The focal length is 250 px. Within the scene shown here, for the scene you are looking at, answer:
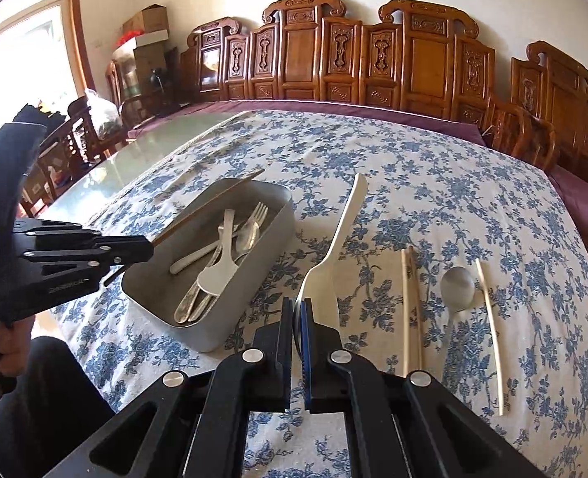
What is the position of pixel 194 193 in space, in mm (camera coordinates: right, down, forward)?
(-178, -82, 425)

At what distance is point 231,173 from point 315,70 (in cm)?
111.1

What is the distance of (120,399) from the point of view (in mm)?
172

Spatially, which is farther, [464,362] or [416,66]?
[416,66]

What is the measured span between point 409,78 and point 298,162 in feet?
3.318

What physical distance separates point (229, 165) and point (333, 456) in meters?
0.495

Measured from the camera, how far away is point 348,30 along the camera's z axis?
981mm

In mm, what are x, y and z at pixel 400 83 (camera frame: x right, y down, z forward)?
(530, -784, 1018)

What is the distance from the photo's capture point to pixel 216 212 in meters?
0.351

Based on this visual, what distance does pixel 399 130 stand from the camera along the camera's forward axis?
0.578m

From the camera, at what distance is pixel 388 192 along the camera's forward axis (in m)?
0.375

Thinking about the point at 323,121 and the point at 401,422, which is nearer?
the point at 401,422

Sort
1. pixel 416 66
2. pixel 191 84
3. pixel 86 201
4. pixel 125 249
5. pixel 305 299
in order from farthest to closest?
pixel 191 84 > pixel 416 66 > pixel 86 201 > pixel 125 249 > pixel 305 299

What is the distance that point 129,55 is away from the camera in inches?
48.72

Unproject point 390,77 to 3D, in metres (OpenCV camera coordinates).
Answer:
(0.485, -0.816, 1.026)

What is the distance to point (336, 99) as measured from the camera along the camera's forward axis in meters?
1.219

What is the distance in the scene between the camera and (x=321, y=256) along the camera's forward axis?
294 millimetres

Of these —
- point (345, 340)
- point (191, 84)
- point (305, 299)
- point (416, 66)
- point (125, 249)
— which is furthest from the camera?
point (191, 84)

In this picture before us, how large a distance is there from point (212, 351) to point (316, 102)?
132.6cm

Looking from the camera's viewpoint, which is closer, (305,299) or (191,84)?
(305,299)

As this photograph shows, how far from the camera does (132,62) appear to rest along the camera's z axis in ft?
4.176

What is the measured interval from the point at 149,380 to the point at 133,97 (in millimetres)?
1896

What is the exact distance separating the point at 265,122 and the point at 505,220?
2.044 ft
